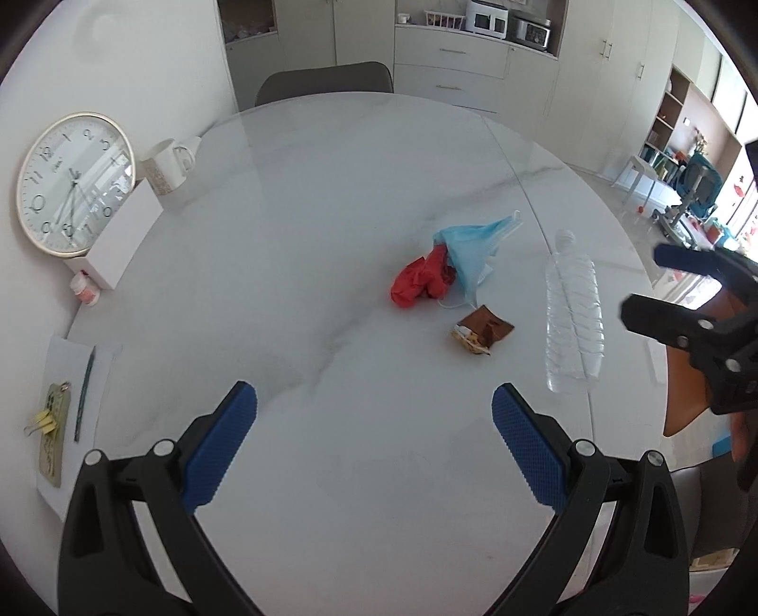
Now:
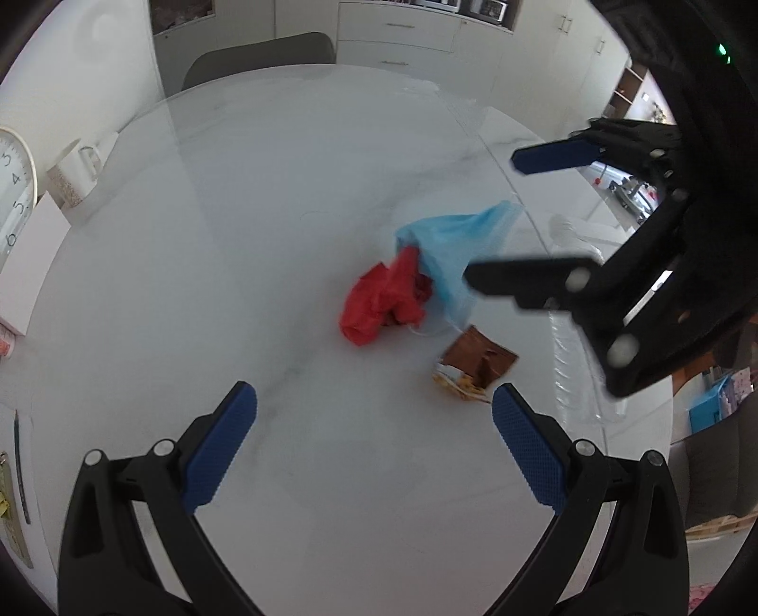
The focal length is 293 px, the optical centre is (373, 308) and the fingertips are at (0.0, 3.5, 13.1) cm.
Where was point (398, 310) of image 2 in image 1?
[430, 285]
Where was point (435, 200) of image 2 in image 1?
[466, 216]
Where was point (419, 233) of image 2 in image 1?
[446, 235]
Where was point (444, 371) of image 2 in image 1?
[458, 329]
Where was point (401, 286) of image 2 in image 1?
[433, 268]
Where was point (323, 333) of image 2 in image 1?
[377, 298]
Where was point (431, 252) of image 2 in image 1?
[453, 249]
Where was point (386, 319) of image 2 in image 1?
[422, 292]
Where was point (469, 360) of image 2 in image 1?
[477, 324]
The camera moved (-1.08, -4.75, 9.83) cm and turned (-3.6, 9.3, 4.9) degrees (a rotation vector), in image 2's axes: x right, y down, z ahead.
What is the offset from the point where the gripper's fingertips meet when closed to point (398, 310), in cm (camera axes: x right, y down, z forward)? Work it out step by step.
In image 1: (430, 285)
Lens distortion: small
With the camera's turn undone = (430, 285) rotated by (3.6, -9.3, -4.9) degrees = (379, 264)
Shift in y = 264 - 310 = -46 px
Pixels from centre = 264 - 308 = -44 px
Depth = (focal length * move down - pixels from centre * move ahead) / shift = (293 * (-4.75) - (-44) * 9.83) / (-46) = (-1391.75 - (-432.52)) / (-46) = -959.23 / (-46) = 20.9 cm
Right of the camera = (x - centre x) * depth / focal length = (398 - 373) * 20.9 / 293 = 1.8 cm
Down from the camera = (y - centre y) * depth / focal length = (310 - 308) * 20.9 / 293 = 0.1 cm
From the fingertips = (right, down, depth) - fingertips = (1.8, 0.1, 20.9) - (0.0, 3.5, 13.1) = (1.8, -3.4, 7.8) cm
Between the fingers? no
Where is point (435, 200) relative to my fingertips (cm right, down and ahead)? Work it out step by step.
In image 1: (466, 216)
Lens distortion: too large to triangulate
Depth by eye ~ 30.7 cm
Right of the camera ~ 6.9 cm
Down from the camera ~ -12.1 cm
From the fingertips = (right, down, depth) - fingertips = (6.9, -12.1, 30.7) - (0.0, 3.5, 13.1) = (6.9, -15.6, 17.6) cm
Between the fingers? no
